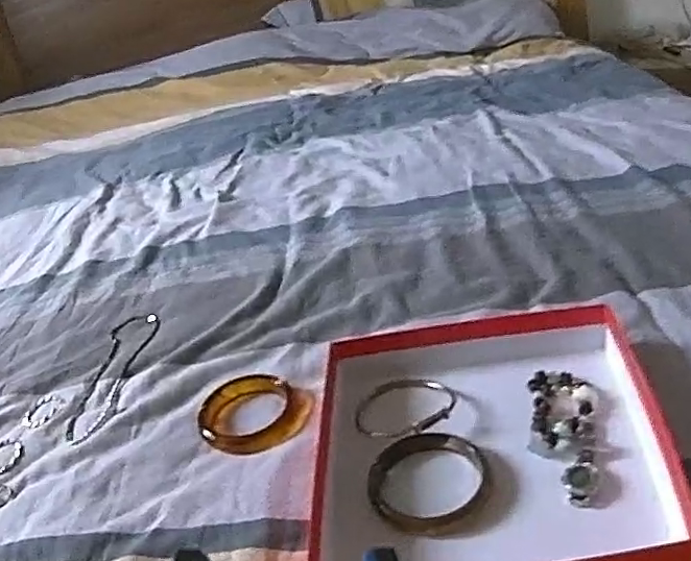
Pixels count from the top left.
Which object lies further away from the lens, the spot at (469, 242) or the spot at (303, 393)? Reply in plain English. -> I'd go with the spot at (469, 242).
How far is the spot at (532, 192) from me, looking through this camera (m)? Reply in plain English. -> 0.709 meters from the camera.
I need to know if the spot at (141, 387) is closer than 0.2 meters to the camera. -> Nope.
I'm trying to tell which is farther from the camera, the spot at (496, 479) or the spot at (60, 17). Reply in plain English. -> The spot at (60, 17) is deeper.
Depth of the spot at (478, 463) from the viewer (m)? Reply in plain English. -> Looks like 0.374 meters.
